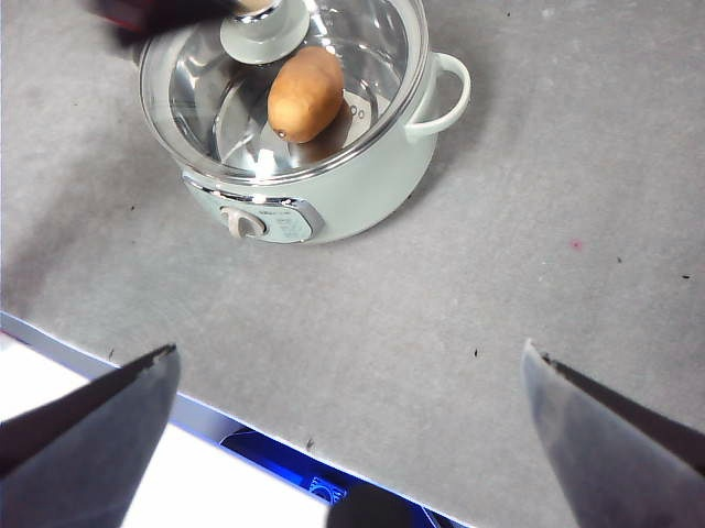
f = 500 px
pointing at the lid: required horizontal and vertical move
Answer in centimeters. Right 0.8 cm, up 9.4 cm.
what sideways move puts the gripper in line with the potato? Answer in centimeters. Left 4.6 cm.
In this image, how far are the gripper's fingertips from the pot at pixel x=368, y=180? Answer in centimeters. 27.8 cm.
